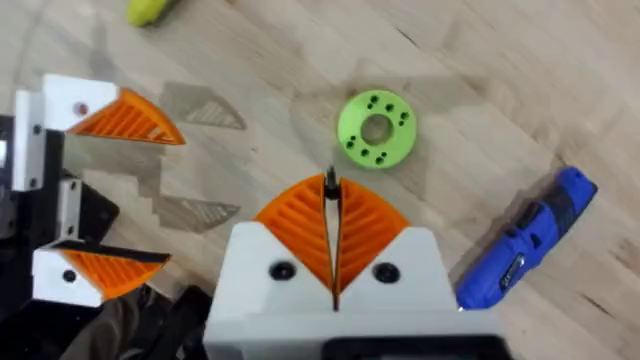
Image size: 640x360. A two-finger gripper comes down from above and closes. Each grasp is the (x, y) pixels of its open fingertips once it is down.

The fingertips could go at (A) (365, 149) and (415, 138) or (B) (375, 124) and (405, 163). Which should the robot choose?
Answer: B

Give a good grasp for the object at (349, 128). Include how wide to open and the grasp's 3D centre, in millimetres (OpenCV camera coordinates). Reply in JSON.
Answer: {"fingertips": [[374, 129], [411, 95]], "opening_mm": 56, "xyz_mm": [79, -71, 421]}

